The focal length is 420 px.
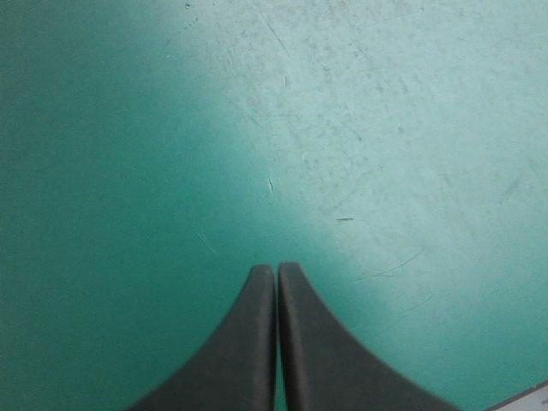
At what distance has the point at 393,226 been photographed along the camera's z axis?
10.03 inches

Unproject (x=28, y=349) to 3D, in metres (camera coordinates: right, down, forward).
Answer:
(-0.151, 0.104, 0.268)

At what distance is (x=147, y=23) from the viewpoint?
11.58 inches

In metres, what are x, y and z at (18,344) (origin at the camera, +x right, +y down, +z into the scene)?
(-0.159, 0.101, 0.269)

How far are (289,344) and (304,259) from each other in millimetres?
175

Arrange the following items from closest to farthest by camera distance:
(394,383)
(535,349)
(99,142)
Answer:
(394,383) < (535,349) < (99,142)

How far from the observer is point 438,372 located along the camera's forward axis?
0.785 feet

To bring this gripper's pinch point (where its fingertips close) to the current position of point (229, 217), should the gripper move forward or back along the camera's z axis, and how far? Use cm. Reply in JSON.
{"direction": "forward", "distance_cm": 14.7}

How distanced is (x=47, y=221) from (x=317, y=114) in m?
0.189

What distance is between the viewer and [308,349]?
0.247ft

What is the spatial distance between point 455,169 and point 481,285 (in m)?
0.068

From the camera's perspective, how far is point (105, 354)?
0.859 feet

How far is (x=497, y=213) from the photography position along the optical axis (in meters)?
0.250

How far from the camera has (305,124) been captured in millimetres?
271

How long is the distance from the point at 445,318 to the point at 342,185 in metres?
0.095

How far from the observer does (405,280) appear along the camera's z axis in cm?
24.9

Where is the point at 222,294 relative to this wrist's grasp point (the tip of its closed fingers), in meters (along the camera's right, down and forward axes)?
(-0.031, 0.036, 0.140)

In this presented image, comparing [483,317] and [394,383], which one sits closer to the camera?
[394,383]

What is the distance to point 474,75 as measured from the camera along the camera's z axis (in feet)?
0.864

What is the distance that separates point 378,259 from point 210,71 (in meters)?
0.162

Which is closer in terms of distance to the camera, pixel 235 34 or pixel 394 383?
pixel 394 383

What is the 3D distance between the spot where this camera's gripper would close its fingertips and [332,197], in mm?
148

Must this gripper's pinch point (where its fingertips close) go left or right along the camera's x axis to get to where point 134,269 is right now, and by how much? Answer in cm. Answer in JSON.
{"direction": "left", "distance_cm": 8.8}

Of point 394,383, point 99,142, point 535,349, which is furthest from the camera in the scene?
point 99,142

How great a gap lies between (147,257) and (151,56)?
13.6cm

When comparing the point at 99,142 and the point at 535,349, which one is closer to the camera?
the point at 535,349

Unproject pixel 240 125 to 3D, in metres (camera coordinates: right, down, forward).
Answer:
(-0.020, -0.039, 0.275)
